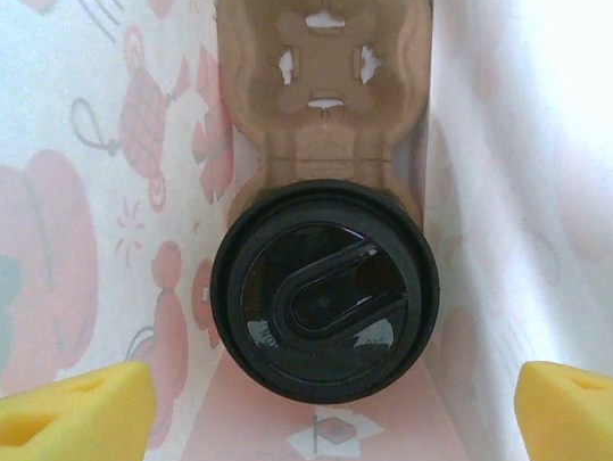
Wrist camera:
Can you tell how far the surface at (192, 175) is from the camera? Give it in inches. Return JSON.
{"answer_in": 7.7}

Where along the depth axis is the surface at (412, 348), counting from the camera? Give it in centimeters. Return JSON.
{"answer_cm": 16.5}

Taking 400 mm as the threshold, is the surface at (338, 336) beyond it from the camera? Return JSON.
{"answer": false}

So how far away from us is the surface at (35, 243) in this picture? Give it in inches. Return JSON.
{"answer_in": 4.0}

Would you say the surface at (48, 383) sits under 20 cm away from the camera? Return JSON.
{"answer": true}

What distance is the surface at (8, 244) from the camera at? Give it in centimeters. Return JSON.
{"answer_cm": 9.3}

